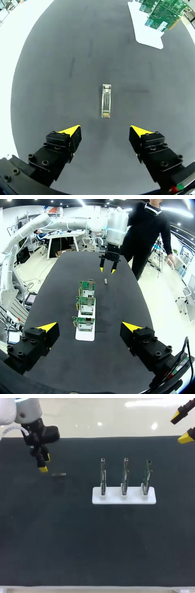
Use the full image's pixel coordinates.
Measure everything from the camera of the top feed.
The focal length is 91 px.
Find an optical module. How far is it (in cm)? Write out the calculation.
Pixel: (105, 100)
Edges: (105, 117), (107, 84)
Size in the image = √((107 - 105)² + (117 - 84)²) = 33 px
Actual size ≈ 5.8 cm
Distance = focal length × actual size / size in the image = 91 × 5.8 / 33 = 16.0 cm
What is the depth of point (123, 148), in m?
0.151
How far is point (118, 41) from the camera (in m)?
0.178
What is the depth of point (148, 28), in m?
0.157
